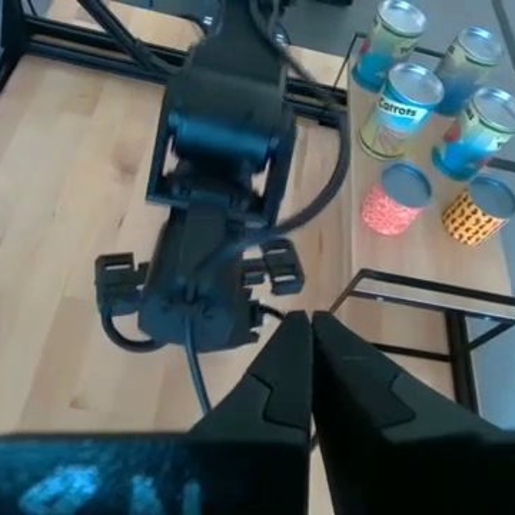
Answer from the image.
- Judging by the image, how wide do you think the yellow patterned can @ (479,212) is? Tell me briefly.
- 57 mm, roughly.
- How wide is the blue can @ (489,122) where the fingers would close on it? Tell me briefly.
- Around 60 mm, I'd say.
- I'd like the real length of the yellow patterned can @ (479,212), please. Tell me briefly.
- 83 mm or so.
